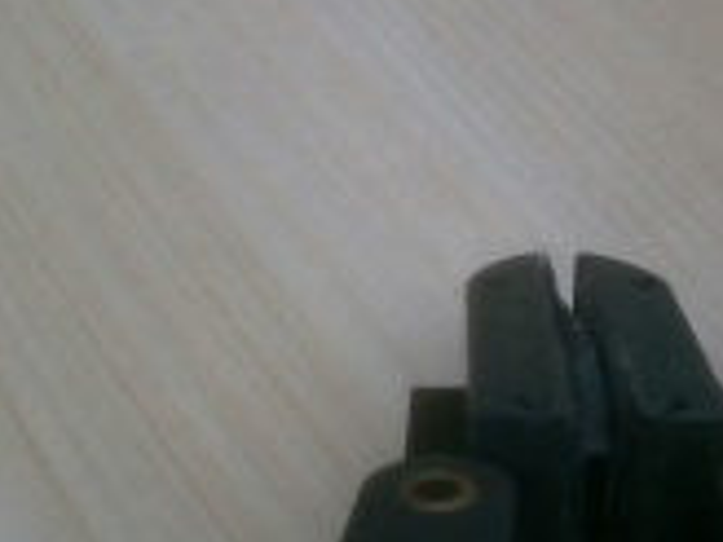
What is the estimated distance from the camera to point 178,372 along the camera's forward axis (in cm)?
12.3

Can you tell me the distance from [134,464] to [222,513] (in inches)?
0.49

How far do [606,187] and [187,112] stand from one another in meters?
0.059

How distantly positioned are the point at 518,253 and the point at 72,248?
0.191ft

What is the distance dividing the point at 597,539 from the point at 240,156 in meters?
0.075

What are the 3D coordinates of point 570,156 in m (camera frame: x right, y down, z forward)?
(0.029, -0.016, 0.130)

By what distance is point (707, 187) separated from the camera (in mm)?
126

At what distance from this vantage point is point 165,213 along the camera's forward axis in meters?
0.131

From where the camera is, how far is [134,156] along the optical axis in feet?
0.442

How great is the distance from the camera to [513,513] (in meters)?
0.067

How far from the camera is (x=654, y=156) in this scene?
5.06 inches

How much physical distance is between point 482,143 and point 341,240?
2.4 centimetres

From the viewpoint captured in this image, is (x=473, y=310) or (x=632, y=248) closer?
(x=473, y=310)

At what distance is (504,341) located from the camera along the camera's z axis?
0.085 meters

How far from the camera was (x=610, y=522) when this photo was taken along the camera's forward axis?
0.077 metres

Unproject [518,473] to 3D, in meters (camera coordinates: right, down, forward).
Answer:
(0.012, 0.016, 0.074)

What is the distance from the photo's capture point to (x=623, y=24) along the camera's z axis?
137 mm

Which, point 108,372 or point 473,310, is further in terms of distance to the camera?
point 108,372

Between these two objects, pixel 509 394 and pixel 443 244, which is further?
pixel 443 244

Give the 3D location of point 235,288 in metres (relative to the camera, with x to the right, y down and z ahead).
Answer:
(-0.016, 0.002, 0.126)
